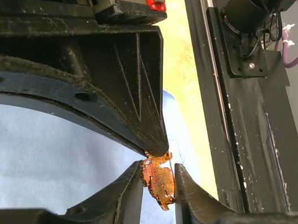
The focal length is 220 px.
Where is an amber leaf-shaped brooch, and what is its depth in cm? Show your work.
Position in the image: (159, 183)
Edge pixels: (156, 156), (159, 205)
Apparent size = √((159 - 156)² + (205 - 156)²) = 49 px
True size ≈ 3.1 cm
Depth = focal length · true size / apparent size = 220 · 3.1 / 49 = 13.9 cm
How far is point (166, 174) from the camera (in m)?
0.143
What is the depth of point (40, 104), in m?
0.095
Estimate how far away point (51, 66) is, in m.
0.082
